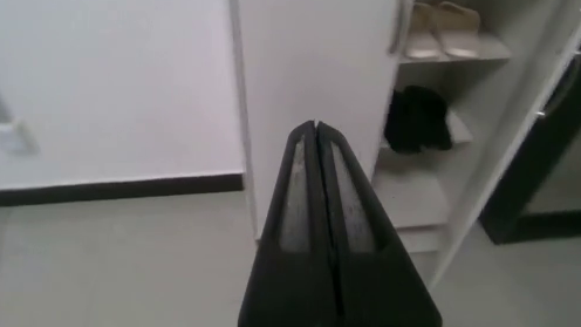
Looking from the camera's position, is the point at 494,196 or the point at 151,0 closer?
the point at 151,0

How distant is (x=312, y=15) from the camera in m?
0.487

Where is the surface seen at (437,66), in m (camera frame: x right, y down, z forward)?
(0.342, -0.227, 0.893)

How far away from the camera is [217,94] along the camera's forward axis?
2.880 ft

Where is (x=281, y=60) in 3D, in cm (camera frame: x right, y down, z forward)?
(-1.3, -14.3, 52.6)

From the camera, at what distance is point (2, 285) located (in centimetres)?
92.5

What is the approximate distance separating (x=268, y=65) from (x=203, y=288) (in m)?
0.620

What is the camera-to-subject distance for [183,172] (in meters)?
1.053

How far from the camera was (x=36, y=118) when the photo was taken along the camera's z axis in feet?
2.845

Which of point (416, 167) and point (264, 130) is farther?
point (416, 167)

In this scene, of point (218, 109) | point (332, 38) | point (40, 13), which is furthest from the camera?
point (218, 109)

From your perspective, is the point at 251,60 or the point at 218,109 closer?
the point at 251,60

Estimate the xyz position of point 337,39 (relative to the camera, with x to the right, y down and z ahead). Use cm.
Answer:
(6.4, -17.0, 52.0)

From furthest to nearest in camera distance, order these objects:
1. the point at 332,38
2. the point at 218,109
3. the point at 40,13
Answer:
the point at 218,109 > the point at 40,13 > the point at 332,38

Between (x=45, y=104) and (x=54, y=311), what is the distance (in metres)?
0.477

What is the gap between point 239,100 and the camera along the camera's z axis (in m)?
0.556

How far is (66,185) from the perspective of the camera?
3.371 ft

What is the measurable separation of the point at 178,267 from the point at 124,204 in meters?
0.261

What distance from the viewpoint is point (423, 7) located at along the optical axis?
685 millimetres

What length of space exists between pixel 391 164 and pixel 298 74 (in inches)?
21.73

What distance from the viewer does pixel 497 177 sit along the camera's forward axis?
2.419 feet

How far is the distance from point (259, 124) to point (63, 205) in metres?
0.767

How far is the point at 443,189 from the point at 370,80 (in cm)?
48.9
